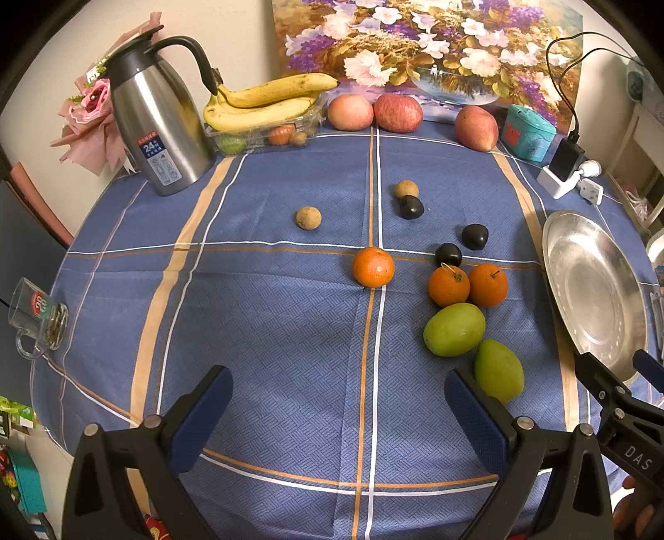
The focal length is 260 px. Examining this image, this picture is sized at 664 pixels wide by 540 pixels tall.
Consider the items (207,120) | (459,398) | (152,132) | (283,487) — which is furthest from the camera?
(207,120)

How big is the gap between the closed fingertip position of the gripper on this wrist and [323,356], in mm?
72

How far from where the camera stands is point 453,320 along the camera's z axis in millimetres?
173

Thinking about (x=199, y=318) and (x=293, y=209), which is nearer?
(x=199, y=318)

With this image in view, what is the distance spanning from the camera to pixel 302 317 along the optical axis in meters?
0.216

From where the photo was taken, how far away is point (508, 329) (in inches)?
7.66

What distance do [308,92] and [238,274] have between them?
29.6cm

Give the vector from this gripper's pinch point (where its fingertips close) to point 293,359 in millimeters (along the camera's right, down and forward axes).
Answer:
(-34, 20, 70)

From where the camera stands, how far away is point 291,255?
246mm

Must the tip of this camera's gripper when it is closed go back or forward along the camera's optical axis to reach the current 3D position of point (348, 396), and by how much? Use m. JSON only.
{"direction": "forward", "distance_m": 0.053}

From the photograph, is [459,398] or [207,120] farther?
[207,120]

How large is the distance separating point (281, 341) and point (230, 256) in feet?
0.370

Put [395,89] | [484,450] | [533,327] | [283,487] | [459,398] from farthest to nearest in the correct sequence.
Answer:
[395,89] > [533,327] > [283,487] > [459,398] > [484,450]

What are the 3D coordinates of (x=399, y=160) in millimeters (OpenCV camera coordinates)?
(85, -178, 304)

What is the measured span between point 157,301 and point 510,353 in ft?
1.133

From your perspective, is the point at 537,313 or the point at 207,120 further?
the point at 207,120

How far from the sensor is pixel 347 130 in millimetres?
347

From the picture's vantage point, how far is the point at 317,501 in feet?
0.473

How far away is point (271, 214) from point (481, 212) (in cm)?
24.6

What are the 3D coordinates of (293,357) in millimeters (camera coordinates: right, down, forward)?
(-34, 53, 201)

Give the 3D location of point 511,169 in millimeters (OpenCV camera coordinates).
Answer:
(274, -192, 295)

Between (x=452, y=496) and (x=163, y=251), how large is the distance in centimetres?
39.7

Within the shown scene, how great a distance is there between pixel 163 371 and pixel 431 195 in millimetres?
348

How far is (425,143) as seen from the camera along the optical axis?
32.3 centimetres

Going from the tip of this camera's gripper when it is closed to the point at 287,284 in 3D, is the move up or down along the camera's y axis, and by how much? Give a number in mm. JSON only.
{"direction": "up", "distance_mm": 41}

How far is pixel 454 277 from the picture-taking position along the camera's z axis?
0.190 m

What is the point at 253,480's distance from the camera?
6.03 inches
